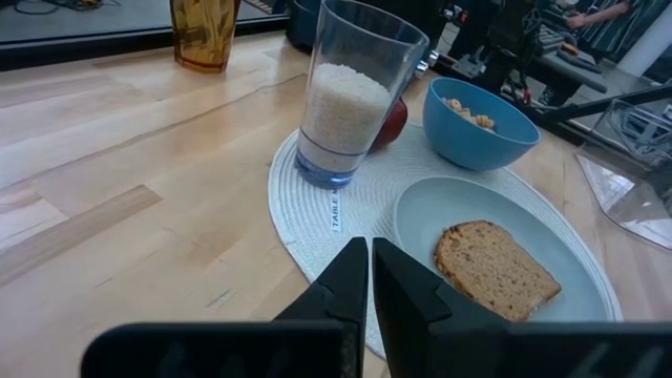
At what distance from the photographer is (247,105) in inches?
15.37

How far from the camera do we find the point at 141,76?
36.5 centimetres

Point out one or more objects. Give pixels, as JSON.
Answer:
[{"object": "glass", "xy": [352, 95]}]

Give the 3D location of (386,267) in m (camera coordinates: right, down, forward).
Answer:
(0.012, 0.018, 0.082)

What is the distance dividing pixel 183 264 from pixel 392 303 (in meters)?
0.184

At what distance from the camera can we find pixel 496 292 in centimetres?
26.7

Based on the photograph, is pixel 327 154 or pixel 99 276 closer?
pixel 99 276

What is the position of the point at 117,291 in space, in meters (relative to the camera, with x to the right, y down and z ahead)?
(-0.129, 0.057, 0.195)

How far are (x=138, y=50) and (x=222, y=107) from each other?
0.449 feet

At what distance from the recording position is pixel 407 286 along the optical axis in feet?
0.234

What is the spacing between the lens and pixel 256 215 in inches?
10.68

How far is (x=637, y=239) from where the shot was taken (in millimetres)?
456

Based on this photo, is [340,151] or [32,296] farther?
[340,151]

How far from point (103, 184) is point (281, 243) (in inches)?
5.40

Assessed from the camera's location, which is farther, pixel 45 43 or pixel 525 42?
pixel 525 42

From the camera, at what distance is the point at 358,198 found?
12.86 inches

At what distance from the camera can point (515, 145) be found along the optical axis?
37.9cm

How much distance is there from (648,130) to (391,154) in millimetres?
492
